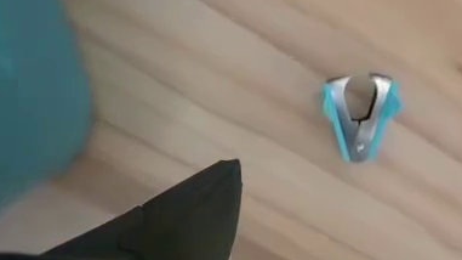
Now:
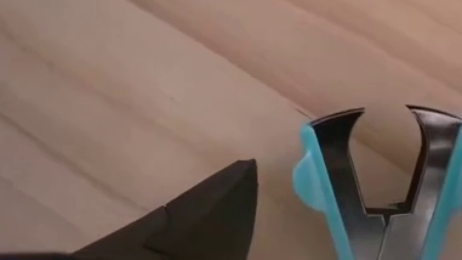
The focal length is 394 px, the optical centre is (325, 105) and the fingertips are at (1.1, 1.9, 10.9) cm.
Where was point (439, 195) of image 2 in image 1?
[381, 112]
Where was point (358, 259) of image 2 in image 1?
[348, 139]
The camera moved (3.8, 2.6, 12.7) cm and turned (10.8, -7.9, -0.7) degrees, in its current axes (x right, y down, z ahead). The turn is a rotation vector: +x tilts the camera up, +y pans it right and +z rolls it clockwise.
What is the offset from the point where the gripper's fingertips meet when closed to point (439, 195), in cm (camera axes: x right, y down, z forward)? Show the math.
Same point in image 1: (381, 112)
Lens distortion: small
With the camera's turn undone = (381, 112) rotated by (-10.8, 7.9, 0.7) degrees = (439, 190)
Shift in y = 190 − 195 = -5 px, too small to triangulate
Depth by eye ≈ 9.8 cm
Right of the camera = (x − centre x) × depth ÷ focal length = (439 − 325) × 9.8 ÷ 394 = 2.8 cm
Down from the camera = (y − centre y) × depth ÷ focal length = (195 − 105) × 9.8 ÷ 394 = 2.2 cm
From the fingertips = (right, down, depth) − fingertips = (2.8, 2.2, 9.8) − (1.1, 1.9, 10.9) = (1.7, 0.3, -1.1) cm
Is that point where the fingertips would close? yes
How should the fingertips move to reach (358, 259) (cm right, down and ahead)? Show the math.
Same point in image 1: (348, 139)
Lens distortion: small
With the camera's turn undone = (348, 139) rotated by (-10.8, 7.9, 0.7) degrees = (404, 218)
Shift in x = 404 − 358 = 46 px
Pixels from centre = 404 − 325 = 79 px
Depth = (focal length × move right − pixels from centre × move ahead) ÷ shift = (394 × 3.8 − 79 × 12.7) ÷ 46 = (1497.2 − 1003.3) ÷ 46 = 493.9 ÷ 46 = 10.7 cm
Right of the camera = (x − centre x) × depth ÷ focal length = (358 − 325) × 10.7 ÷ 394 = 0.9 cm
Down from the camera = (y − centre y) × depth ÷ focal length = (259 − 105) × 10.7 ÷ 394 = 4.2 cm
From the fingertips = (right, down, depth) − fingertips = (0.9, 4.2, 10.7) − (1.1, 1.9, 10.9) = (-0.2, 2.3, -0.2) cm
Is that point where the fingertips would close? no
